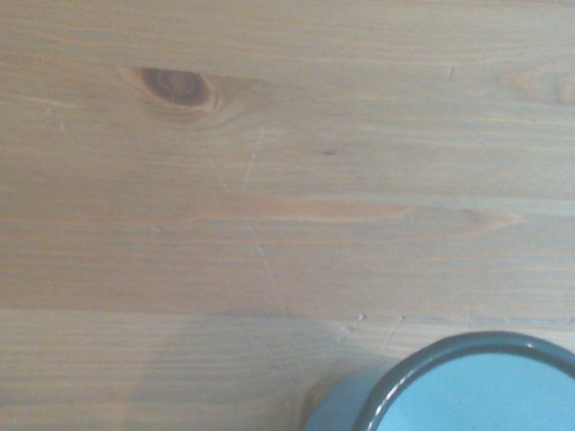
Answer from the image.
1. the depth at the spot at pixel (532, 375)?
That's 0.208 m.
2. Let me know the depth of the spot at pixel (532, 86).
Approximately 0.318 m.
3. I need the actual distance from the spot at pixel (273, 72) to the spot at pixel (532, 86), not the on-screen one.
About 0.110 m.
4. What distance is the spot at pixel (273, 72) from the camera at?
It's about 0.293 m away.
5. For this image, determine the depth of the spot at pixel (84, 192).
Roughly 0.268 m.
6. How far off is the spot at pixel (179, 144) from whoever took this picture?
Close to 0.279 m.
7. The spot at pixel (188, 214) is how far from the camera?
The spot at pixel (188, 214) sits about 0.275 m away.
